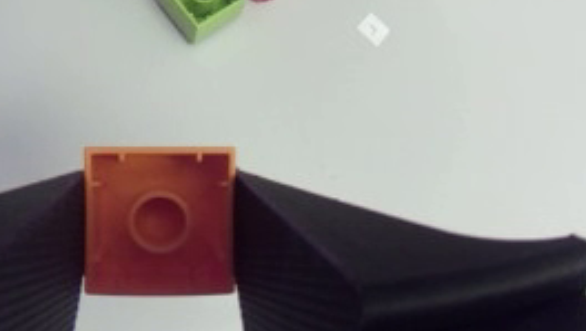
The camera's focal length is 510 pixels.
Input: Report the point-to-point distance between the surface at (220, 83) and the orange brick at (158, 216). I need it in inches. Round it.
Output: approximately 6 inches
Input: Please report the distance between the lens and the surface at (496, 321). I need it in inches. Round it.
Output: approximately 2 inches
Input: For this image, is the surface at (92, 301) less than 5.6 inches away from the camera?
Output: nope
Input: Say the depth of the surface at (114, 274). I need it in inches. Round it.
Output: approximately 4 inches
Input: The orange brick at (158, 216) or the surface at (49, 325): which one is farther away from the camera?
Output: the orange brick at (158, 216)
Input: From the camera, how far is the surface at (489, 234), in inches? Round it.
Output: approximately 11 inches
Input: If I drew a straight line from the surface at (496, 321) to the surface at (92, 301), how long would it be, in inches? Round it.
Output: approximately 8 inches
